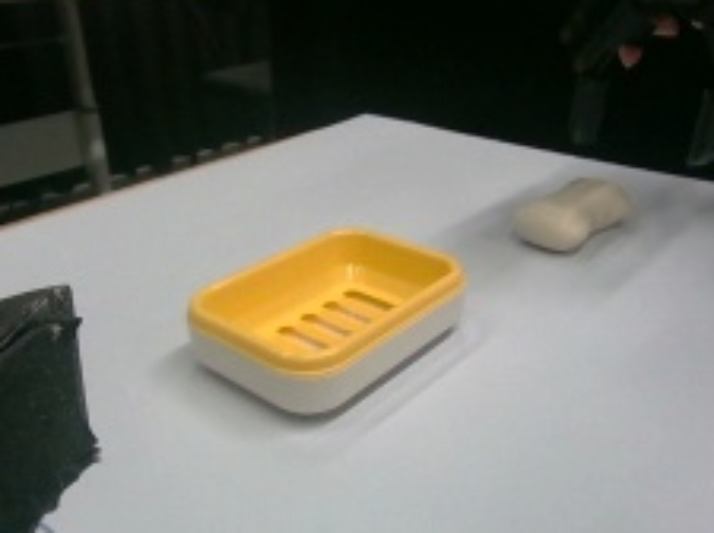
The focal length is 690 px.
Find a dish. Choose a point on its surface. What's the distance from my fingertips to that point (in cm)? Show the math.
Where the fingertips would meet: pixel (414, 338), depth ≈ 11.4 cm
Dish: pixel (328, 312), depth ≈ 37.3 cm
Ahead = object depth − fingertip depth = 37.3 − 11.4 = 25.9 cm
Right of the fingertips ≈ -2.4 cm
Down from the fingertips ≈ 0.3 cm
Straight-line distance = √(ahead² + right² + down²) = √(25.9² + (-2.4)² + 0.3²) = 26.0 cm
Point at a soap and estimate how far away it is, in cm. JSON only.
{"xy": [572, 214], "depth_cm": 44.8}
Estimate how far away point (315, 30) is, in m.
1.28
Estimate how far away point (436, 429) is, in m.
0.30
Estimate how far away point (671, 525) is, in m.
0.25
